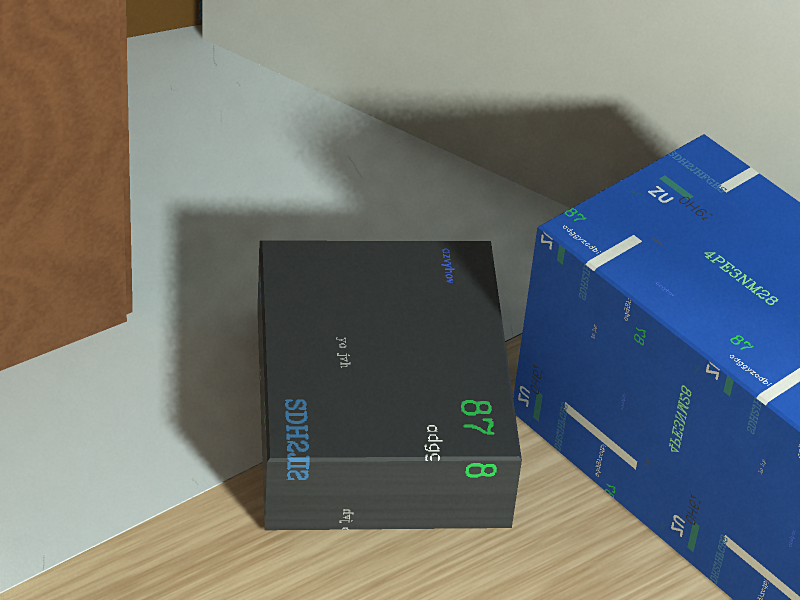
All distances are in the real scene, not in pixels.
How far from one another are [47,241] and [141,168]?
98 mm

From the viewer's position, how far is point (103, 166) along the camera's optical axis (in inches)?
25.93

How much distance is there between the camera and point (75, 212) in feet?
2.178

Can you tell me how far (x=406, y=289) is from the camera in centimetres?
68.0

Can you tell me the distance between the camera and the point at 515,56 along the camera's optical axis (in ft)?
2.402

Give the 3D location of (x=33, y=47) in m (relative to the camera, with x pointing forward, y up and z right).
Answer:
(0.616, 0.067, -0.097)

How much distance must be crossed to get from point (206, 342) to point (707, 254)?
0.160 m

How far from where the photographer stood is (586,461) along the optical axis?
669mm

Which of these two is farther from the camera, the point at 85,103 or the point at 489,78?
the point at 489,78

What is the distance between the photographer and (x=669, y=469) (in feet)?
2.096

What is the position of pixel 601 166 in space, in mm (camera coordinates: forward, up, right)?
(739, 43, 64)

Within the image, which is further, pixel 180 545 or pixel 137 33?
pixel 137 33

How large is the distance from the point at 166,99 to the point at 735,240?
23.1cm

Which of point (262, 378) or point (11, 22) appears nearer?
point (11, 22)

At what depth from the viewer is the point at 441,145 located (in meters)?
0.774

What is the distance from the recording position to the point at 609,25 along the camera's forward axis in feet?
2.307

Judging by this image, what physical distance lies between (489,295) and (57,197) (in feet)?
0.422
